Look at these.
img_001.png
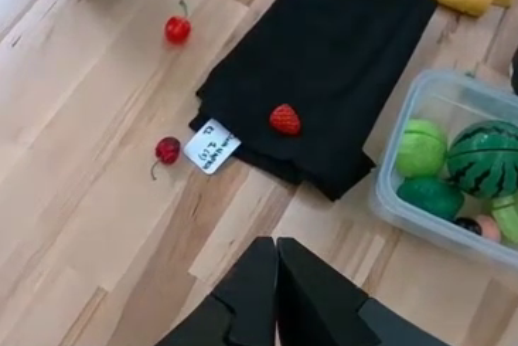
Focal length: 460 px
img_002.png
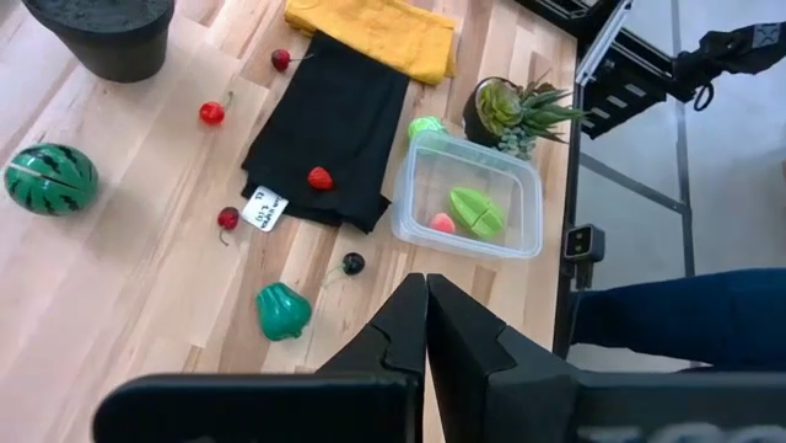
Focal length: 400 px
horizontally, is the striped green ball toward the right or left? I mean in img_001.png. right
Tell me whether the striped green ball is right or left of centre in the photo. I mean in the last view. left
